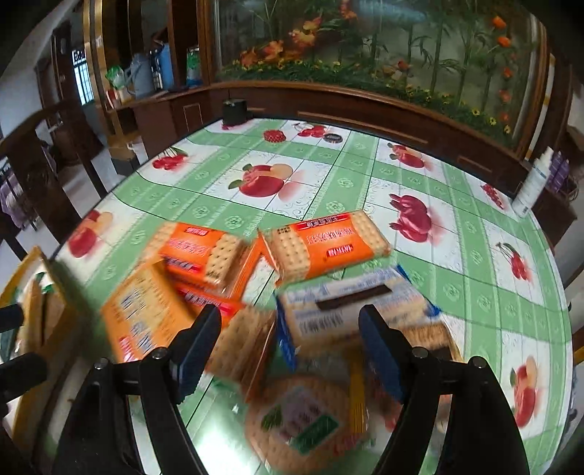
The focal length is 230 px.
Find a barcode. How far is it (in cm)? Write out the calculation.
Location: (333, 320)
Opposite edges: (300, 329), (342, 318)
Apparent size = √((342 - 300)² + (329 - 318)²) = 43 px
True size ≈ 2.8 cm
Distance from the camera = focal length · true size / apparent size = 230 · 2.8 / 43 = 15.0 cm
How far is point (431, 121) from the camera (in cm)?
75.9
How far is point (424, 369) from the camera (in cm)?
6.0
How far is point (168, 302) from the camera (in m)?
0.14
